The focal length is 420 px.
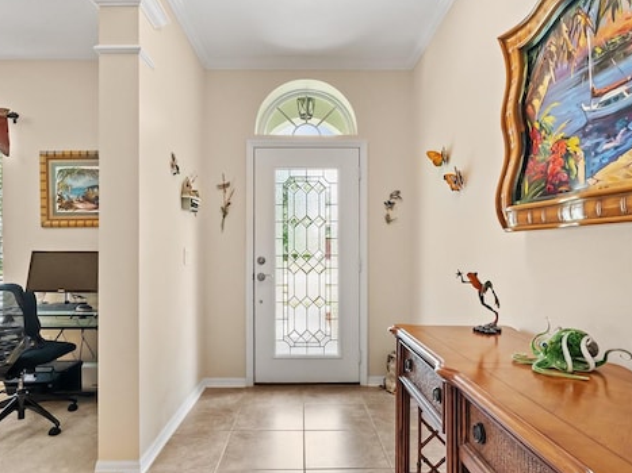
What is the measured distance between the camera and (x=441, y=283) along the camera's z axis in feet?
9.20

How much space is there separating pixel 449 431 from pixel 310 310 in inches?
95.0

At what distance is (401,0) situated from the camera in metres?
2.78

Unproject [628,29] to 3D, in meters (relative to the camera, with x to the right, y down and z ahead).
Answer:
(0.84, -0.56, 1.18)

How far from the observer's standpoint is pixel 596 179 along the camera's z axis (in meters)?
1.30

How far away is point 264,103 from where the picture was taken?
3.69 metres

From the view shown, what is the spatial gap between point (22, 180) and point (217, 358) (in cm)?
223

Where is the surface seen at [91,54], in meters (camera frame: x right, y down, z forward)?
(-1.86, -1.50, 3.50)

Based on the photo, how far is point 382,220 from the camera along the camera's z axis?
3638 mm

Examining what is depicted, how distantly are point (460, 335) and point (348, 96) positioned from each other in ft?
8.47

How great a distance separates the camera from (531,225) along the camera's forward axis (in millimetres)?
1638

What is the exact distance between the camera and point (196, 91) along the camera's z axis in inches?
132

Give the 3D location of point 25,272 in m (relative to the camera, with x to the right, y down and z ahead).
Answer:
(-2.45, 0.30, 3.49)

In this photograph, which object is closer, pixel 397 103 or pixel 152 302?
pixel 152 302

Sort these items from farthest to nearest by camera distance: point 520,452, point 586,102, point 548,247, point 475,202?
point 475,202 > point 548,247 > point 586,102 > point 520,452

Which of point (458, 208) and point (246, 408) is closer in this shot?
point (458, 208)

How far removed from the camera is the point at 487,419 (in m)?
1.06

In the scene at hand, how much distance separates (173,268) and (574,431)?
2.40 m

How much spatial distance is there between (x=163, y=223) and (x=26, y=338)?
3.82 ft

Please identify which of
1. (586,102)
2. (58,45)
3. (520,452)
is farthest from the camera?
(58,45)

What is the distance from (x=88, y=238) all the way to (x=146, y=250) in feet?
5.23

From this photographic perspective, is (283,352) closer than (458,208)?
No

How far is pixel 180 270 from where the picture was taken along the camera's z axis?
2870 millimetres
